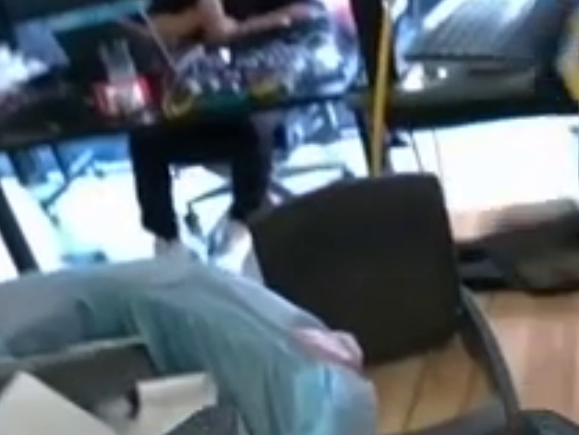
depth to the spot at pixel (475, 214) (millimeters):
998
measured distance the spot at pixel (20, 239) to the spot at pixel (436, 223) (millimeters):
2743
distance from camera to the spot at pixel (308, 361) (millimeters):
291
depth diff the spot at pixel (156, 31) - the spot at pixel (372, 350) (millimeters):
1857
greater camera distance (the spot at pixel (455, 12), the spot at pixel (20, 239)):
spot at pixel (20, 239)
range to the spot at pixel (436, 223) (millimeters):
717
